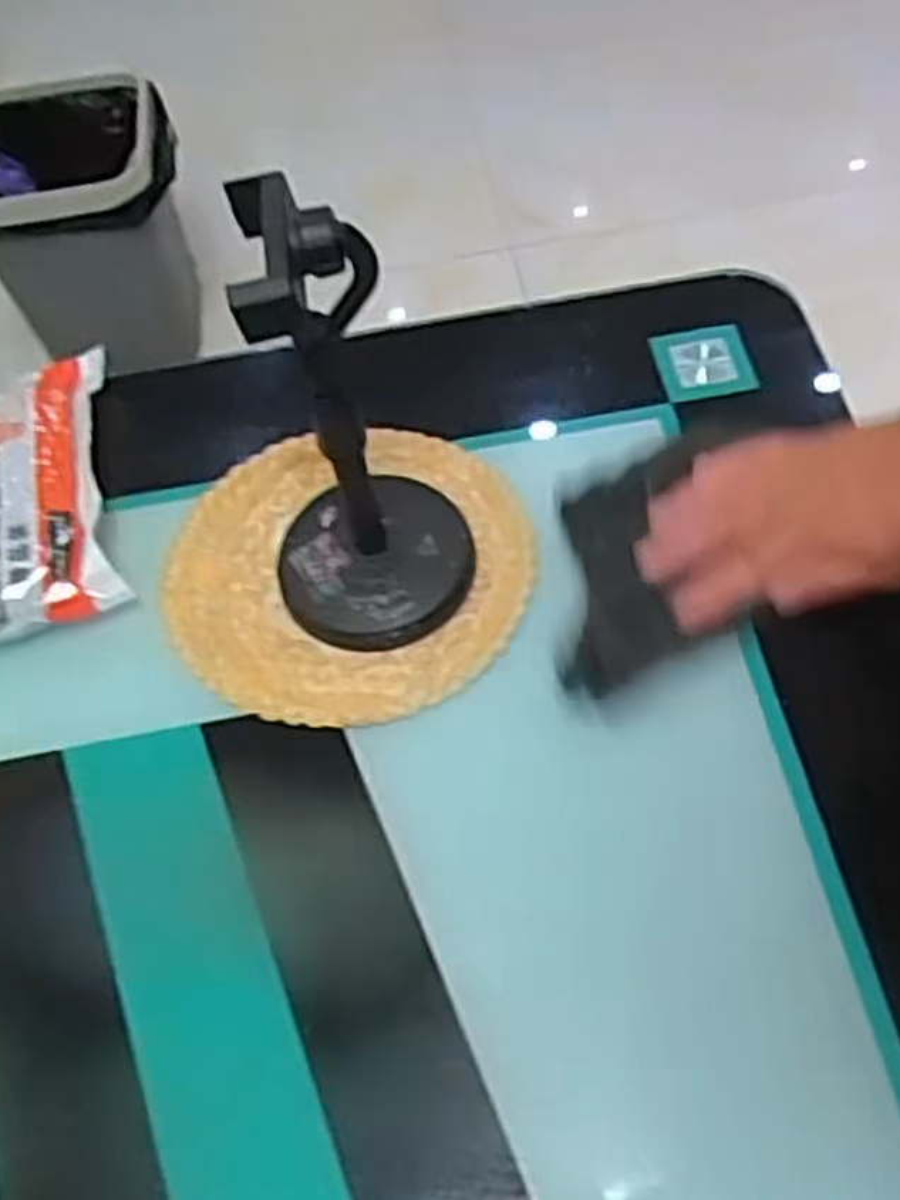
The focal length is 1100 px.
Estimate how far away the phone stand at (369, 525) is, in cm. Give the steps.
Endpoints: (280, 173), (363, 651)
Actual size ≈ 22.6 cm
Size in the image = √((363 − 280)² + (651 − 173)²) = 485 px
Distance = focal length × actual size ÷ size in the image = 1100 × 22.6 ÷ 485 = 51.3 cm
